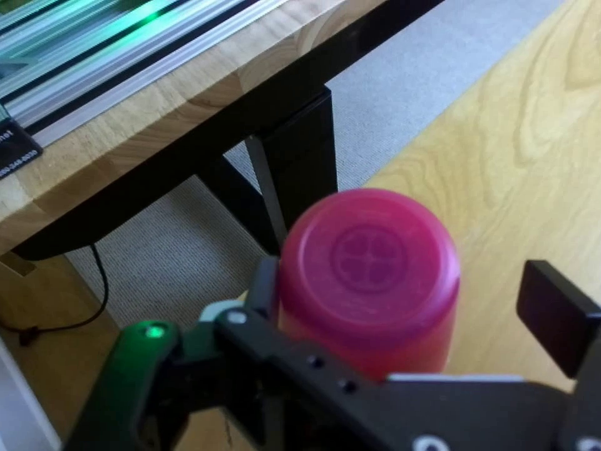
> How far does the camera sit from pixel x=544, y=386 in cm? Return JSON.
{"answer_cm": 9.3}
> Range to pixel x=288, y=217 in cm? Return JSON.
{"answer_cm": 65.0}
> depth from camera for pixel x=20, y=403
(Unit: cm) Return JSON.
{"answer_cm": 99.0}
